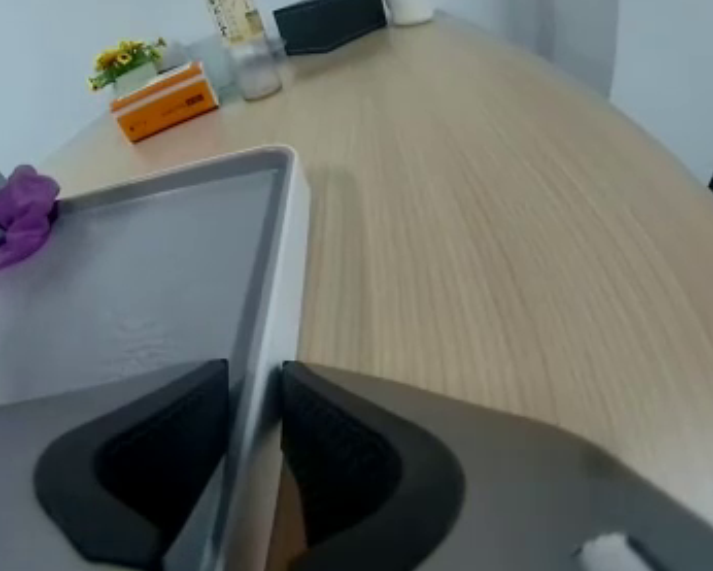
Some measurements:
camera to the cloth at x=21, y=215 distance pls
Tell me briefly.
Along the camera's viewing axis, the cloth at x=21, y=215 is 17.8 cm out.
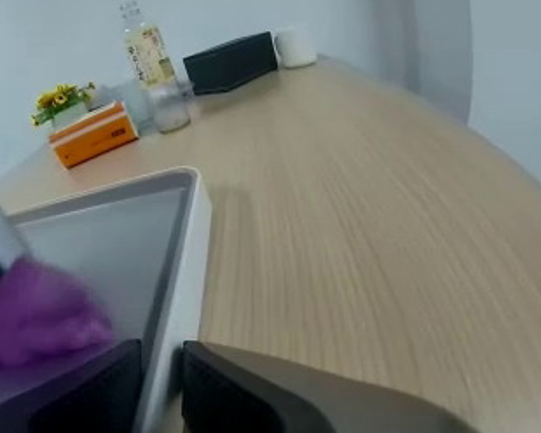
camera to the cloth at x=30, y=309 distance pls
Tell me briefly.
Along the camera's viewing axis, the cloth at x=30, y=309 is 5.6 cm out.
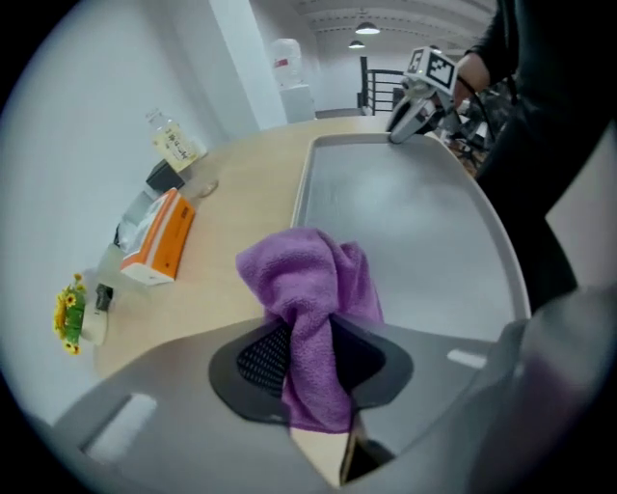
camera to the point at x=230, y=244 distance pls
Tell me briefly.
Along the camera's viewing axis, the point at x=230, y=244 is 19.6 cm out.
